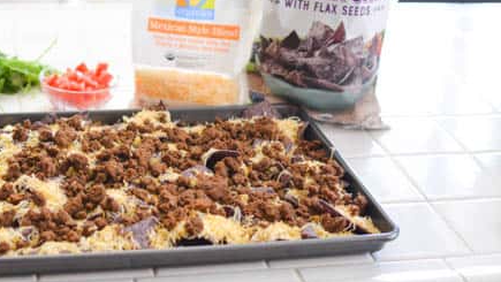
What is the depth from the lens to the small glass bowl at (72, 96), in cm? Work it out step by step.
Opposite edges: (42, 89), (111, 96)
Actual size across the view: about 11.5 cm
Size in pixels = sqrt((111 - 42)^2 + (96 - 89)^2) = 69 px
Focal length: about 880 px
Distance = focal length * actual size / size in pixels = 880 * 11.5 / 69 = 146.7 cm
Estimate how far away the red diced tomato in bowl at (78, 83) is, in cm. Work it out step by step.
Opposite edges: (41, 85), (113, 84)
Actual size across the view: about 12.0 cm
Size in pixels = sqrt((113 - 41)^2 + (85 - 84)^2) = 72 px
Distance = focal length * actual size / size in pixels = 880 * 12.0 / 72 = 146.7 cm
